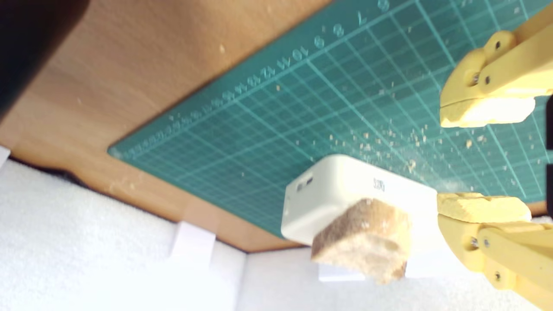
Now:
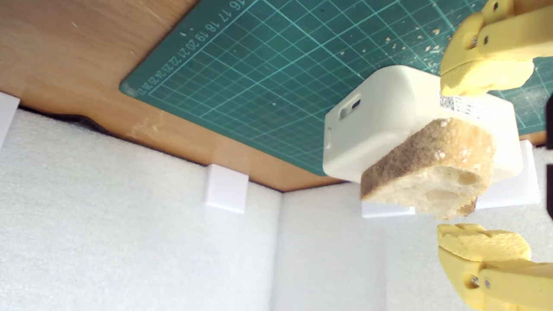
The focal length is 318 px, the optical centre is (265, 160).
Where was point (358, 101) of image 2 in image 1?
[311, 178]
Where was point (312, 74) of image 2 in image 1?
[274, 154]
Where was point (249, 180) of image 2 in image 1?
[216, 239]
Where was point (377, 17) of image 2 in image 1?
[323, 122]
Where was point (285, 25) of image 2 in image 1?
[253, 120]
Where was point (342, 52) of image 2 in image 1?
[297, 142]
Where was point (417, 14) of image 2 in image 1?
[351, 124]
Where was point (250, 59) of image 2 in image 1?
[225, 140]
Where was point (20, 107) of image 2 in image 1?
[9, 158]
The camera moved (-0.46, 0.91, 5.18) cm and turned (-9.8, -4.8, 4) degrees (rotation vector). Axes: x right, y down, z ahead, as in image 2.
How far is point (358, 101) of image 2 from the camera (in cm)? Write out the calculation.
Same point in image 1: (311, 178)
Lens distortion: small
Corrected for the turn = (311, 178) rotated by (9.8, 4.8, -4) degrees = (338, 119)
Parallax in x = 338 − 358 = -20 px
Pixels from centre = 338 − 265 = 73 px
Depth = (focal length × move right − pixels from centre × move ahead) / parallax = (318 × (-0.46) − 73 × 5.18) / (-20) = (-146.28 − 378.14) / (-20) = -524.42 / (-20) = 26.2 cm
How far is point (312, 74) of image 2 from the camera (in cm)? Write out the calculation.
Same point in image 1: (274, 154)
Lens distortion: small
Corrected for the turn = (274, 154) rotated by (9.8, 4.8, -4) degrees = (299, 97)
Parallax in y = 97 − 74 = 23 px
Pixels from centre = 97 − 160 = -63 px
Depth = (focal length × move down − pixels from centre × move ahead) / parallax = (318 × 0.91 − (-63) × 5.18) / 23 = (289.38 − (-326.34)) / 23 = 615.72 / 23 = 26.8 cm
